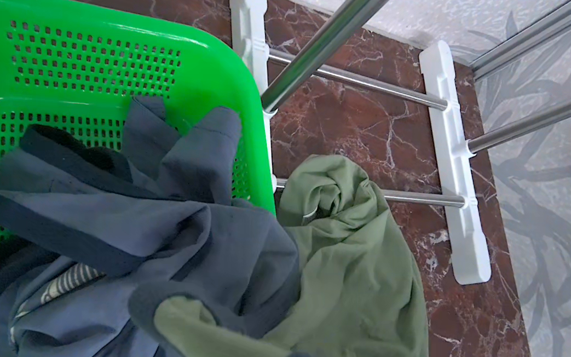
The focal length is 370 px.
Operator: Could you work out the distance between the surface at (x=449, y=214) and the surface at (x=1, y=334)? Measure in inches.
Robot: 23.0
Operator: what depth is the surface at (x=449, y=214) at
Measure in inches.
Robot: 23.6
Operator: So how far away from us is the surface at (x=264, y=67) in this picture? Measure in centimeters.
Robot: 44.5
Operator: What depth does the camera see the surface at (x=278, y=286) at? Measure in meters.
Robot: 0.271
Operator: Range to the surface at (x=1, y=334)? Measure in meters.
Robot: 0.268
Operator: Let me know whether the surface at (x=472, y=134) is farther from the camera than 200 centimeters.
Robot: Nope.
